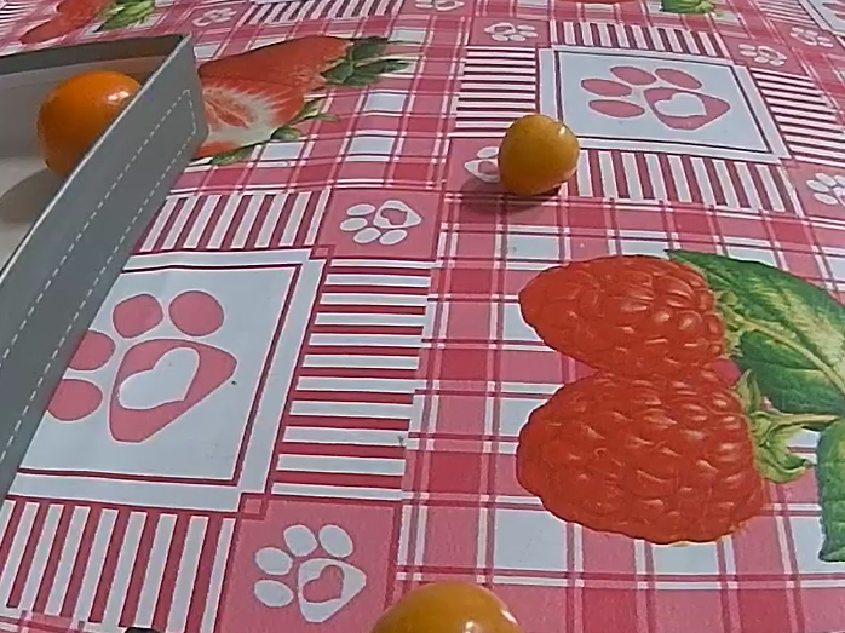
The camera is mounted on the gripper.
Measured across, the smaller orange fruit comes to 2 cm.
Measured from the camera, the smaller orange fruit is 18 cm away.
